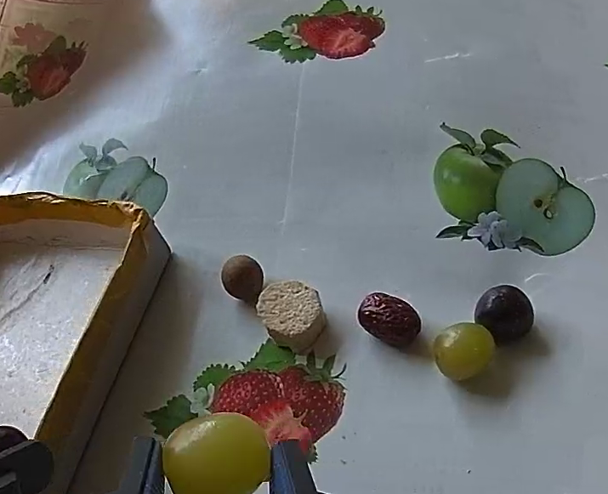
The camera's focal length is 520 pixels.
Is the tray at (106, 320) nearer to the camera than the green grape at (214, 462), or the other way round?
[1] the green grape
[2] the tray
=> 1
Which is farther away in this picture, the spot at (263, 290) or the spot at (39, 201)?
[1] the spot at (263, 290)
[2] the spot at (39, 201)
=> 2
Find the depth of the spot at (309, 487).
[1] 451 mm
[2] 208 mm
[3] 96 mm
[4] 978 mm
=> 3
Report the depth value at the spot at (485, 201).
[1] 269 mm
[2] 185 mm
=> 1
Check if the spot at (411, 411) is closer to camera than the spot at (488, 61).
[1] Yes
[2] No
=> 1
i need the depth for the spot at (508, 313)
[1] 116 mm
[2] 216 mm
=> 2
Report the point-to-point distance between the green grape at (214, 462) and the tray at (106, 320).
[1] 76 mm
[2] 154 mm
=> 2
